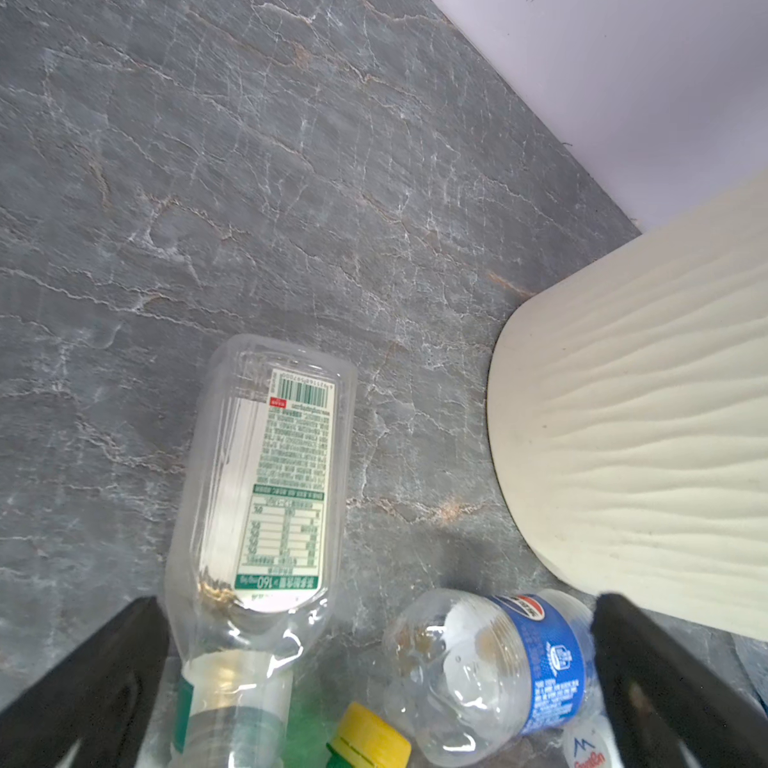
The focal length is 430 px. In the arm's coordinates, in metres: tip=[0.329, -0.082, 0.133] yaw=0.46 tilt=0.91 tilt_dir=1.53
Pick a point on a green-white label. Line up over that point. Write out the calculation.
Green-white label: at (282, 534)
Going straight down, the gripper lands at: (265, 590)
Offset right in the image: about 0.005 m
Offset up in the image: about 0.017 m
Image right, in the arm's axes = (cos(yaw), sin(yaw)) = (cos(0.46), sin(0.46)) = (0.896, 0.444)
Image up, in the arm's axes = (-sin(yaw), cos(yaw)) = (-0.444, 0.896)
Move = offset right * image right + offset up * image up = 0.005 * (0.896, 0.444) + 0.017 * (-0.444, 0.896) = (-0.003, 0.017) m
Goal = tip + move = (0.329, -0.082) + (-0.003, 0.017) = (0.326, -0.065) m
Length of the move = sqrt((-0.003)^2 + 0.017^2) = 0.017 m
Already lined up (within 0.02 m)? 0.017 < 0.02, so yes
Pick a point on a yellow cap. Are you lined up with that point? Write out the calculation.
Yellow cap: at (368, 742)
Going straight down, the gripper lands at: (265, 590)
Offset right in the image: about 0.053 m
Offset up in the image: about -0.057 m
Image right, in the arm's axes = (cos(yaw), sin(yaw)) = (cos(0.46), sin(0.46)) = (0.896, 0.444)
Image up, in the arm's axes = (-sin(yaw), cos(yaw)) = (-0.444, 0.896)
Move = offset right * image right + offset up * image up = 0.053 * (0.896, 0.444) + (-0.057) * (-0.444, 0.896) = (0.073, -0.028) m
Goal = tip + move = (0.329, -0.082) + (0.073, -0.028) = (0.402, -0.110) m
Length of the move = sqrt(0.073^2 + (-0.028)^2) = 0.078 m
Lined up (within 0.02 m)? 0.078 >= 0.02, so no
